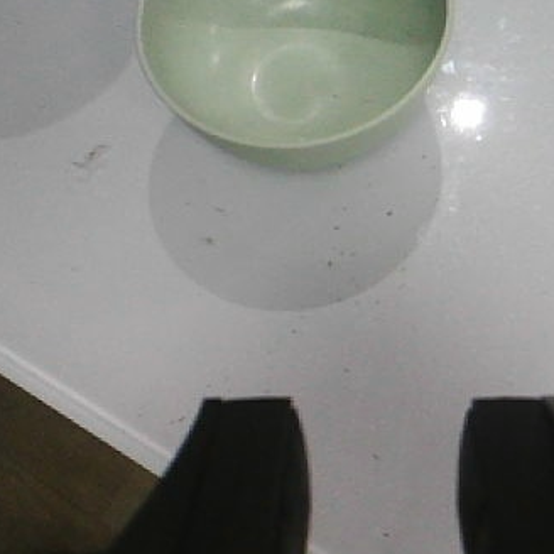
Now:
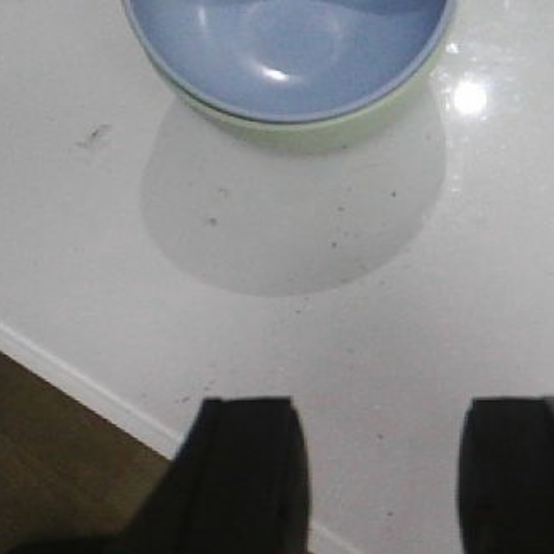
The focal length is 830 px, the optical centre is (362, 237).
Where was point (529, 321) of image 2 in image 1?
[525, 340]
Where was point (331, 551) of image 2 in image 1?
out of view
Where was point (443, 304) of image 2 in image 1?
[439, 323]
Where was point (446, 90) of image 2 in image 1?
[442, 109]
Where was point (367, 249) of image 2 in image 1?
[363, 268]
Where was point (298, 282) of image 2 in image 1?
[294, 302]
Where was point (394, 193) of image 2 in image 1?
[390, 212]
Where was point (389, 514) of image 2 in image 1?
[385, 534]
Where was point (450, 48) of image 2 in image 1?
[445, 67]
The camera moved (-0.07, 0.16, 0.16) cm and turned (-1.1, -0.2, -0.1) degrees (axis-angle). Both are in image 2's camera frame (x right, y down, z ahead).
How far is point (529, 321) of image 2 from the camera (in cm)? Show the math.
In image 1: (525, 340)
Lens distortion: small
Corrected for the turn = (525, 340) rotated by (1.1, 0.2, 0.1) degrees = (527, 324)
Disparity in y = 324 - 321 = 3 px, too small to triangulate
Depth ≈ 34.6 cm
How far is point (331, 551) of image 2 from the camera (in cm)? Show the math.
In image 1: out of view, so can't triangulate
Depth ≈ 31.4 cm
